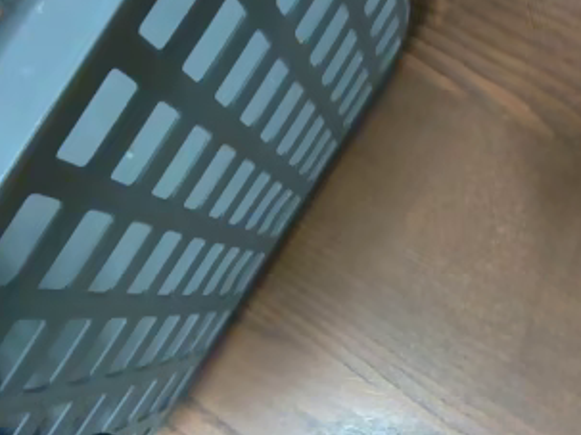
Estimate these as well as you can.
Point column 376, row 301 is at a depth of 372mm.
In the real scene, point column 376, row 301 and point column 568, row 33 are separated by 202mm, point to point.
Looking at point column 543, row 395 and point column 46, row 104, the camera sits closer to point column 46, row 104.
Taking depth into account, point column 417, row 303 and point column 46, row 104 are 269mm apart.
A string stretched from point column 445, row 85 to point column 399, row 112 would measure 33mm.
In camera coordinates, point column 445, row 85 has a depth of 381mm.
The camera sees point column 417, row 303 at a depth of 364mm.
The z-distance from the camera to point column 568, row 33 is 362mm.
